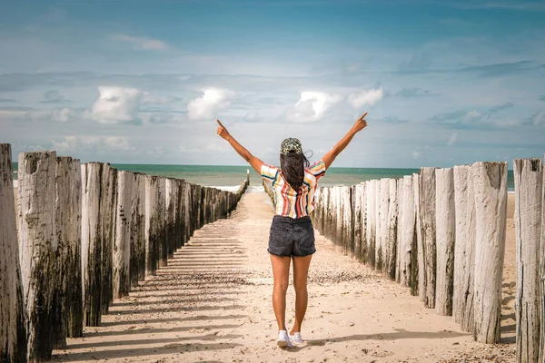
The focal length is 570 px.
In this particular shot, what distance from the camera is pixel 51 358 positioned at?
4.75 metres

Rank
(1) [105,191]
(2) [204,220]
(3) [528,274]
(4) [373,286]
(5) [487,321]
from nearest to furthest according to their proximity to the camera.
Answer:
1. (3) [528,274]
2. (5) [487,321]
3. (1) [105,191]
4. (4) [373,286]
5. (2) [204,220]

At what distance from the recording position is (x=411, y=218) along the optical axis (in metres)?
7.57

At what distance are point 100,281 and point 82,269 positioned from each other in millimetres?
338

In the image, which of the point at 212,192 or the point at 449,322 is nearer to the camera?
the point at 449,322

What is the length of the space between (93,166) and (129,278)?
6.94 feet

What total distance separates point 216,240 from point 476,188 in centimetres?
1059

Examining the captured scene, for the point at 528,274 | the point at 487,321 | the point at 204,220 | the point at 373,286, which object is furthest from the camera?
the point at 204,220

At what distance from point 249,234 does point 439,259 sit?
35.6 feet

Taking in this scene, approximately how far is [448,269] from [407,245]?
1.66 meters

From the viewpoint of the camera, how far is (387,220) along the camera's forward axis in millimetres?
8750

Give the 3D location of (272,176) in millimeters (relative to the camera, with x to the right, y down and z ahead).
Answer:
(-4, -46, 5207)

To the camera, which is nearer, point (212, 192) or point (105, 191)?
point (105, 191)

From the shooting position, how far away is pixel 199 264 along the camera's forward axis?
1059 cm

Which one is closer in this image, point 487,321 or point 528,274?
point 528,274

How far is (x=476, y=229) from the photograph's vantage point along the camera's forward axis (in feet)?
17.6

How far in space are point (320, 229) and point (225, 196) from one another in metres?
10.1

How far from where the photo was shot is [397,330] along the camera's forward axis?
19.0 feet

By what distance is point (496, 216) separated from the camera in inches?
204

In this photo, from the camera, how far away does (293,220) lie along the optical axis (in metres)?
5.11

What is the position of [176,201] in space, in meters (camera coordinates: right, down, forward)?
(-2.08, 0.42, 12.33)

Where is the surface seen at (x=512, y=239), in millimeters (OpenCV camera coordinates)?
(6101, 1465, 14406)

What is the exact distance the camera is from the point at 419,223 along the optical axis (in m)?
6.92
